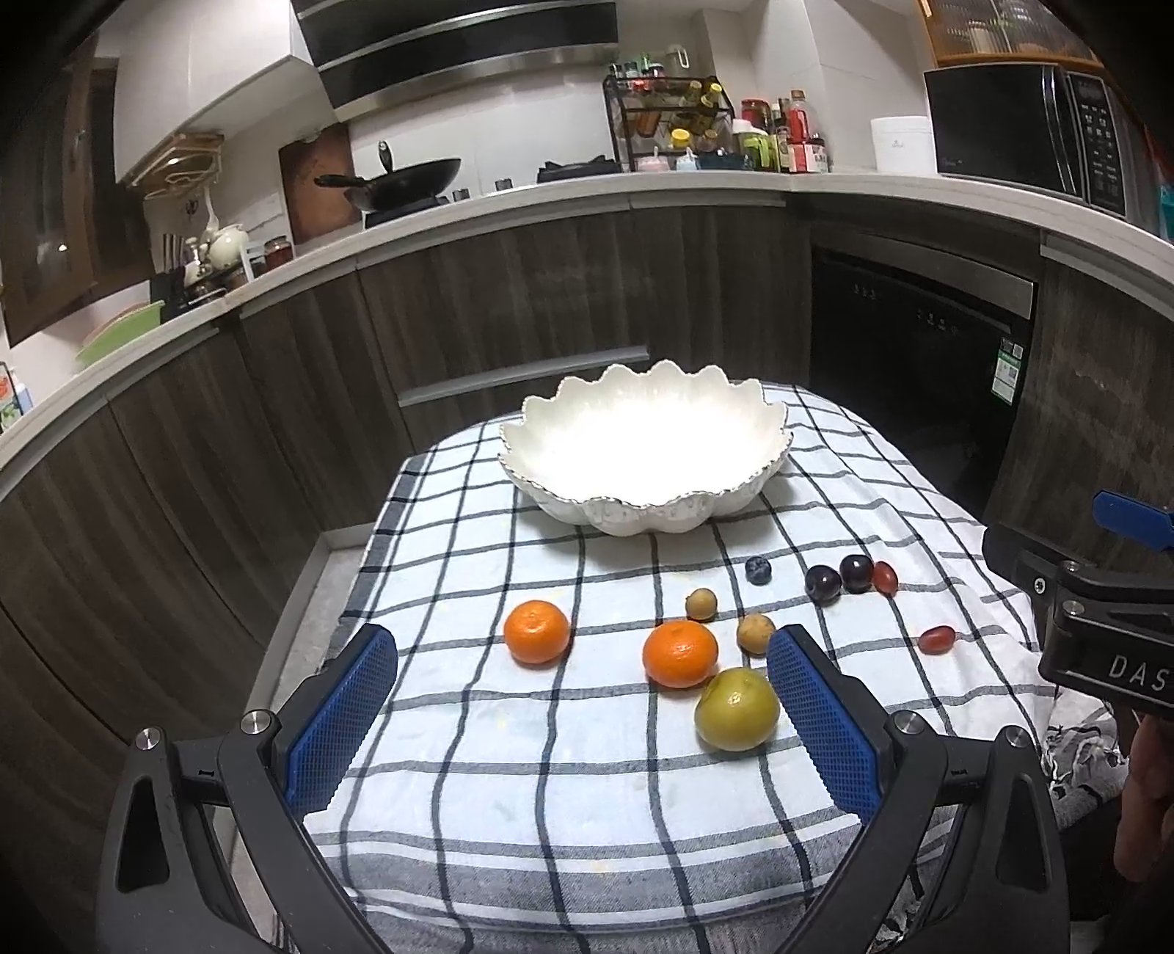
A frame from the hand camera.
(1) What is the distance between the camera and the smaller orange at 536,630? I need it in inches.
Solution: 11
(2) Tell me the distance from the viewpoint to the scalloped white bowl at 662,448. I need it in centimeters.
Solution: 50
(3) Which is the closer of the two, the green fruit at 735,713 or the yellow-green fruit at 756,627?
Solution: green fruit
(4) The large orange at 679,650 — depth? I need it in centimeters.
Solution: 25
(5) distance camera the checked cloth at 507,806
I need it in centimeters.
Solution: 21
